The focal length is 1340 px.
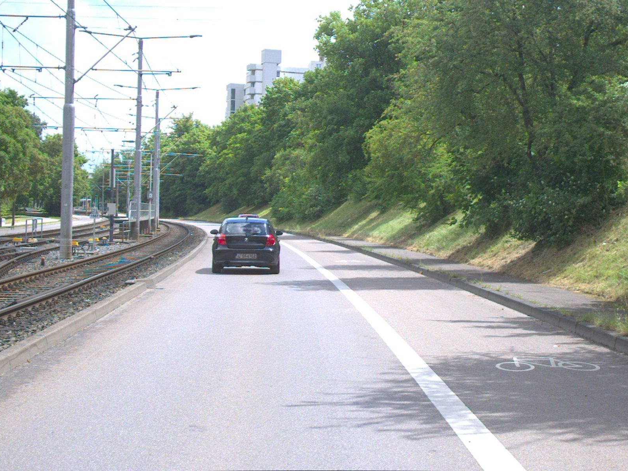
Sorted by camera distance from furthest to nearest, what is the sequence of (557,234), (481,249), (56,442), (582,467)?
1. (481,249)
2. (557,234)
3. (56,442)
4. (582,467)

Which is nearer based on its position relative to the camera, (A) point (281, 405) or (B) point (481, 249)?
(A) point (281, 405)

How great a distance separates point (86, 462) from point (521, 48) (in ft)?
73.1

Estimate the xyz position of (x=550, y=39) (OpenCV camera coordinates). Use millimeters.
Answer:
(5048, -4166, 28749)

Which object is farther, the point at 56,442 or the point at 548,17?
the point at 548,17

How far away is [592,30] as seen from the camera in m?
30.6

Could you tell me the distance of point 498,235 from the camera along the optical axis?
3948cm

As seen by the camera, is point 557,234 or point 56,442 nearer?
point 56,442

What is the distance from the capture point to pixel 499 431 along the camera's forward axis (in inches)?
380

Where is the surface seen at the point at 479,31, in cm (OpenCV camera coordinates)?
(359, -441, 2922)

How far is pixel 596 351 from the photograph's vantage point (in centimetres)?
1533

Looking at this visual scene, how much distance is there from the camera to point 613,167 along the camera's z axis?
96.0 ft

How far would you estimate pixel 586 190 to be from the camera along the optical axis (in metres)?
29.3

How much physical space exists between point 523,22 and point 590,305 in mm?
10095

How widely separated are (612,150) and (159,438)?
21.6 meters

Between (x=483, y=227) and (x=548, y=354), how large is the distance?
30.6 m

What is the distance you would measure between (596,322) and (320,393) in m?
6.29

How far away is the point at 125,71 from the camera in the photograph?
41545mm

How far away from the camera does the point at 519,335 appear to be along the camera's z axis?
17217mm

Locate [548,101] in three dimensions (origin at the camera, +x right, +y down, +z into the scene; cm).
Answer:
(517, -292, 2966)

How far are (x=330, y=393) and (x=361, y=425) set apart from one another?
1.90 m

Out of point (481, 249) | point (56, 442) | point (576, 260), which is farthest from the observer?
point (481, 249)

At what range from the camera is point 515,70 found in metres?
29.2
